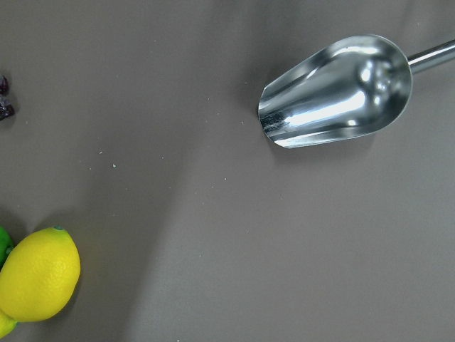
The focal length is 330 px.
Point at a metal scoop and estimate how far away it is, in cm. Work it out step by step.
Location: (346, 92)
Edge pixels: (265, 132), (435, 47)
Apparent size = sqrt((435 - 265)^2 + (132 - 47)^2) = 190 px
Actual size: about 19.8 cm
Depth = focal length * actual size / apparent size = 330 * 19.8 / 190 = 34.4 cm
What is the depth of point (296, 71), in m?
0.334
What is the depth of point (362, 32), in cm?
35.2
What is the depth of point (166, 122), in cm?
34.6
